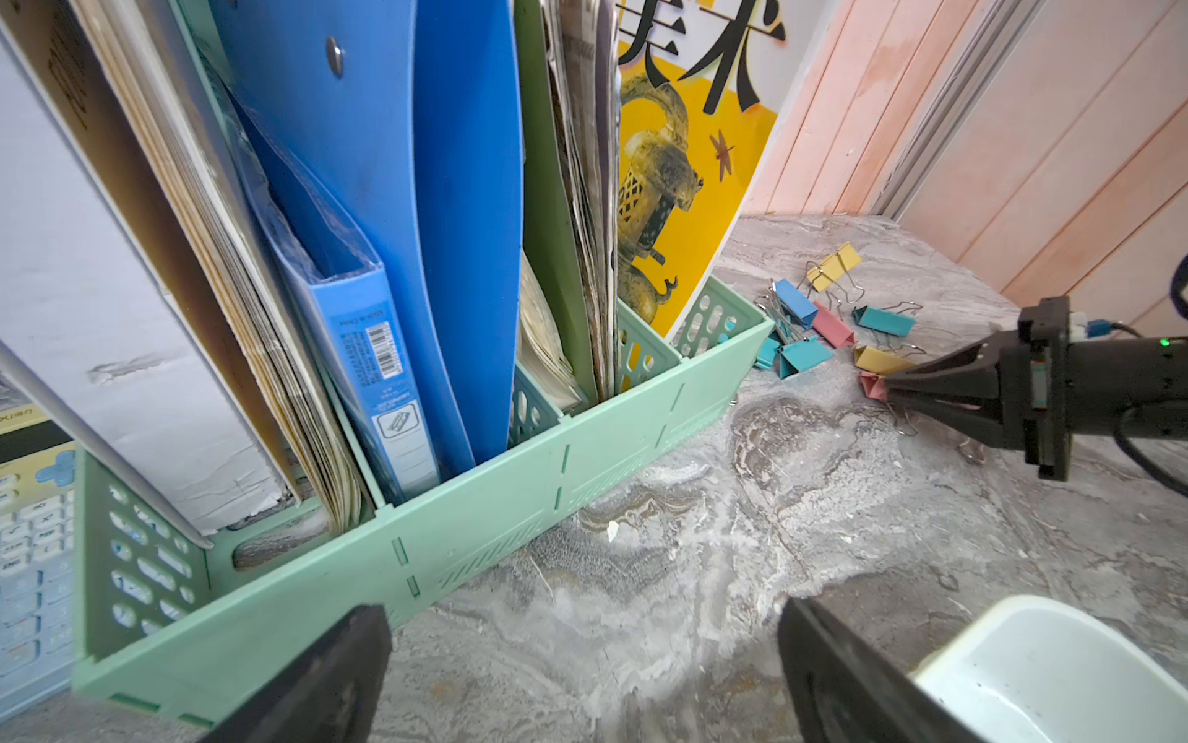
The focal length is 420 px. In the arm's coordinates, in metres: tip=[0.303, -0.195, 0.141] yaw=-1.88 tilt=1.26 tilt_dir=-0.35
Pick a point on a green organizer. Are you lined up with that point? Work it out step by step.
Green organizer: pixel (187, 630)
Going straight down, the gripper lands at: (543, 719)
Offset right in the image: about -0.109 m
Offset up in the image: about 0.005 m
Image right, in the arm's axes = (cos(yaw), sin(yaw)) = (cos(-1.88), sin(-1.88)) = (-0.304, -0.953)
Image up, in the arm's axes = (-sin(yaw), cos(yaw)) = (0.953, -0.304)
Move = offset right * image right + offset up * image up = -0.109 * (-0.304, -0.953) + 0.005 * (0.953, -0.304) = (0.038, 0.102) m
Target = tip + move = (0.303, -0.195) + (0.038, 0.102) = (0.341, -0.093) m
Length of the move = sqrt(0.038^2 + 0.102^2) = 0.109 m
Lined up (within 0.02 m)? 0.109 >= 0.02, so no
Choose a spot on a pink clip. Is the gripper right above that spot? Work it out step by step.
Pink clip: pixel (831, 329)
Going straight down, the gripper lands at: (543, 719)
Offset right in the image: about 0.261 m
Offset up in the image: about 0.290 m
Image right, in the arm's axes = (cos(yaw), sin(yaw)) = (cos(-1.88), sin(-1.88)) = (-0.304, -0.953)
Image up, in the arm's axes = (-sin(yaw), cos(yaw)) = (0.953, -0.304)
Move = offset right * image right + offset up * image up = 0.261 * (-0.304, -0.953) + 0.290 * (0.953, -0.304) = (0.197, -0.337) m
Target = tip + move = (0.303, -0.195) + (0.197, -0.337) = (0.500, -0.532) m
Length of the move = sqrt(0.197^2 + (-0.337)^2) = 0.390 m
Lined up (within 0.02 m)? 0.390 >= 0.02, so no
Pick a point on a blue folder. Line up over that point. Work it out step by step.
Blue folder: pixel (340, 119)
Going straight down, the gripper lands at: (543, 719)
Offset right in the image: about -0.075 m
Offset up in the image: about 0.094 m
Image right, in the arm's axes = (cos(yaw), sin(yaw)) = (cos(-1.88), sin(-1.88)) = (-0.304, -0.953)
Image up, in the arm's axes = (-sin(yaw), cos(yaw)) = (0.953, -0.304)
Move = offset right * image right + offset up * image up = -0.075 * (-0.304, -0.953) + 0.094 * (0.953, -0.304) = (0.112, 0.043) m
Target = tip + move = (0.303, -0.195) + (0.112, 0.043) = (0.415, -0.152) m
Length of the move = sqrt(0.112^2 + 0.043^2) = 0.120 m
Lined up to begin with (within 0.02 m)? 0.120 >= 0.02, so no
